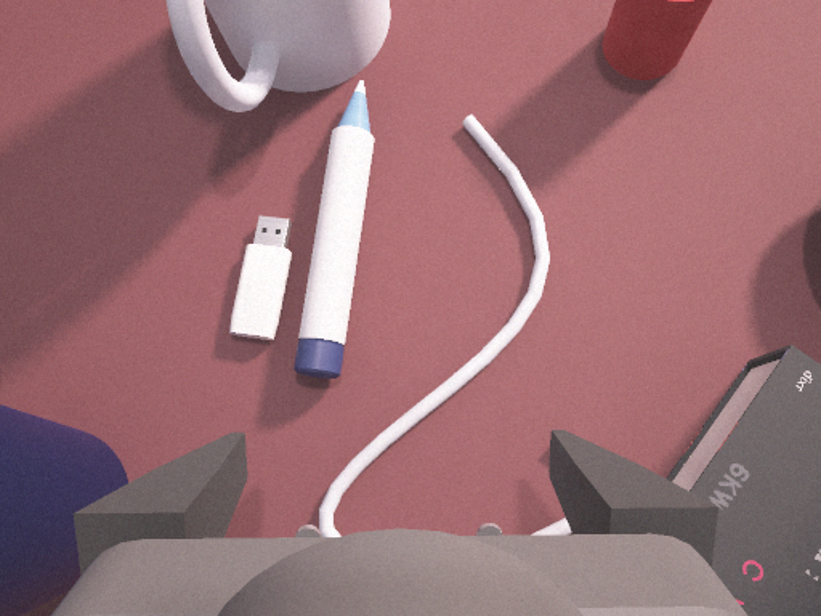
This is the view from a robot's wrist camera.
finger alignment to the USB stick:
1.9 inches to the left, 1.4 inches up.
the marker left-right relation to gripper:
Left.
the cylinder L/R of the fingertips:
Right.
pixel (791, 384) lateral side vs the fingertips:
Right.
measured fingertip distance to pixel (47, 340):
6.1 inches.
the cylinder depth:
9.1 inches.
